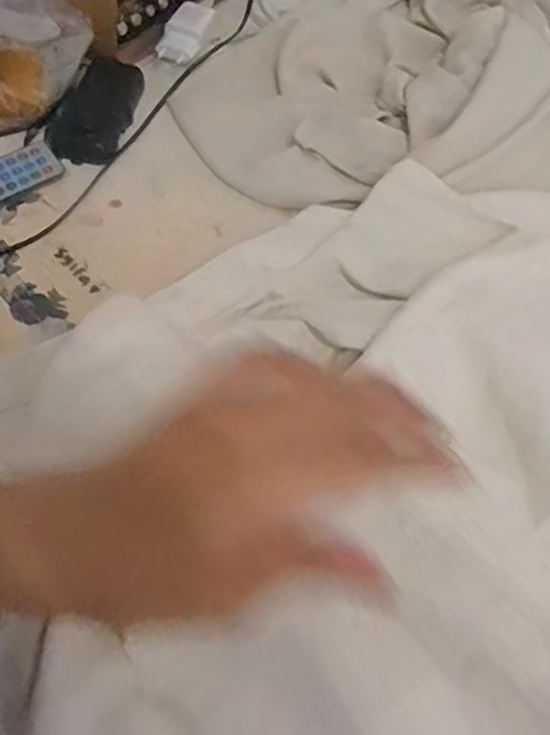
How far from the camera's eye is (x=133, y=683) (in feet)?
1.137

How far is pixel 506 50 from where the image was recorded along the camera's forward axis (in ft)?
1.688

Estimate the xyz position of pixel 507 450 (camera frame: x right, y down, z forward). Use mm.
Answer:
(112, 34, 383)

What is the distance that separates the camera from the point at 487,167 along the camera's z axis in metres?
0.488

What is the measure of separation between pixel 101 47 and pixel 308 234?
248 mm

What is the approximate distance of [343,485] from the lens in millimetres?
250

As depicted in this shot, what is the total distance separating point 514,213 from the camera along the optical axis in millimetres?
482

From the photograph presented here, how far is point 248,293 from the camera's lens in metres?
0.432

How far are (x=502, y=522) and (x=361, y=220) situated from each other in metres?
0.195

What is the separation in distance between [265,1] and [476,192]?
28.5 cm

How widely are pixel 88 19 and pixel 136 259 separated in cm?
21.5

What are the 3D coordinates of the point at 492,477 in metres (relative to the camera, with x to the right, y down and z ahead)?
(0.103, 0.046, 0.379)

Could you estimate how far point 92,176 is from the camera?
0.483 meters

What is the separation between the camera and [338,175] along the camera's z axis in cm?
49.1

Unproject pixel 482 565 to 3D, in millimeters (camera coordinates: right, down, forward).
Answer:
(81, 73, 323)

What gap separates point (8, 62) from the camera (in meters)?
0.455
